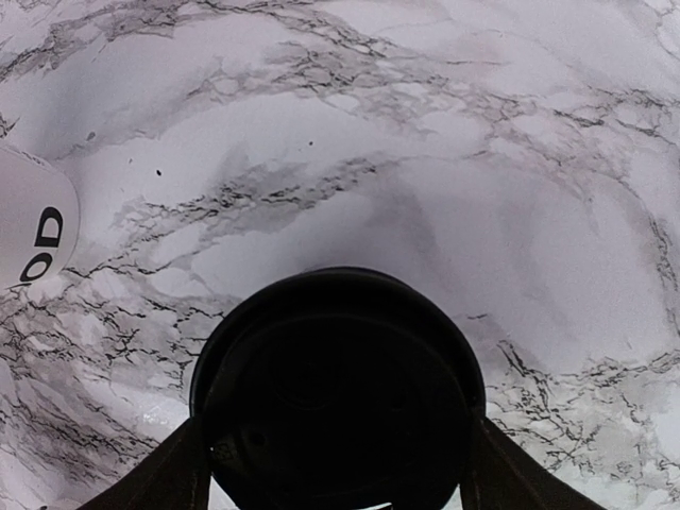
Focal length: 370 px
In image terms, to be aligned with the gripper, the top cup near 38,201 must travel to the right.
In this shot, the vertical image direction of the top cup near 38,201 with respect to the black lid near 336,387 is up.
Measured against the top cup near 38,201, the black lid near 336,387 falls to the right in the image.
